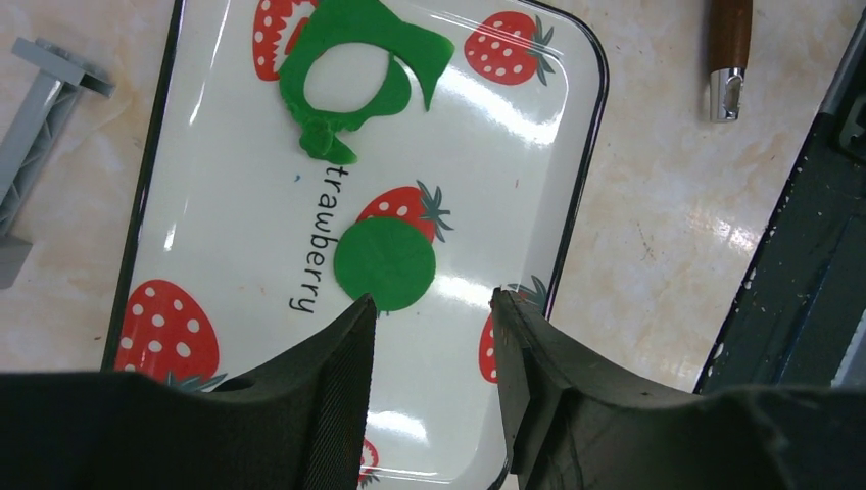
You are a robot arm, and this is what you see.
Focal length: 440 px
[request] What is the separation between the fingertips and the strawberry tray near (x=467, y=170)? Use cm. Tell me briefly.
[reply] Something like 16.4 cm.
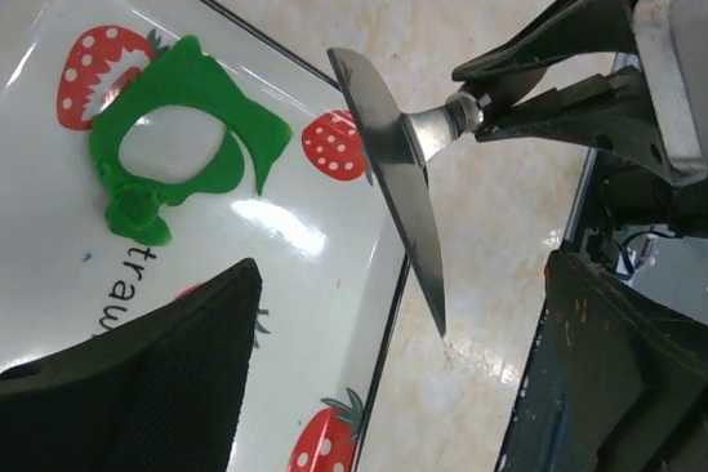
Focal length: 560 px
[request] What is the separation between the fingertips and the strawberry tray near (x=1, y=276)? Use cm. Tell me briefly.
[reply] Something like 19.8 cm.
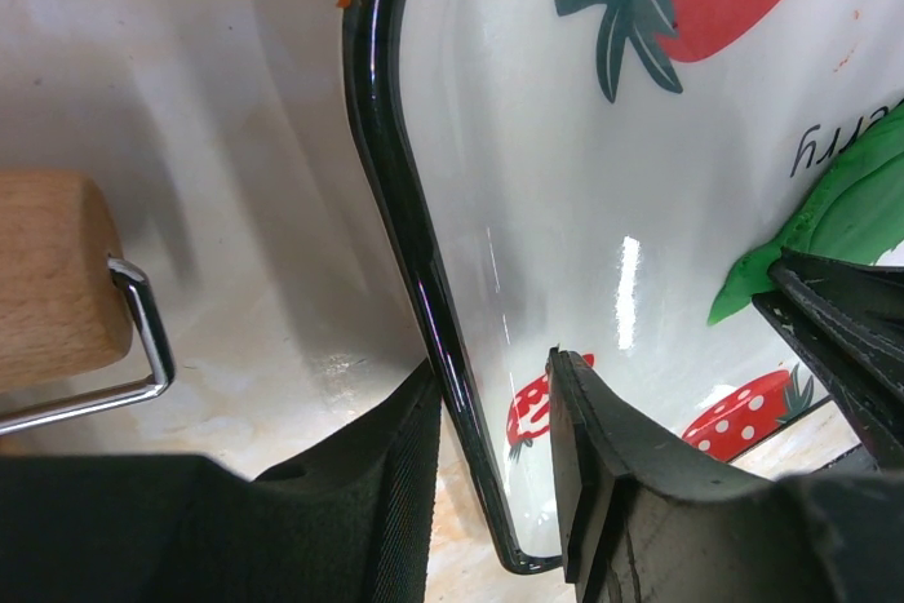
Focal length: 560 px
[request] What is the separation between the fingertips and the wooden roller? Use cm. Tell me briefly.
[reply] Something like 10.1 cm.
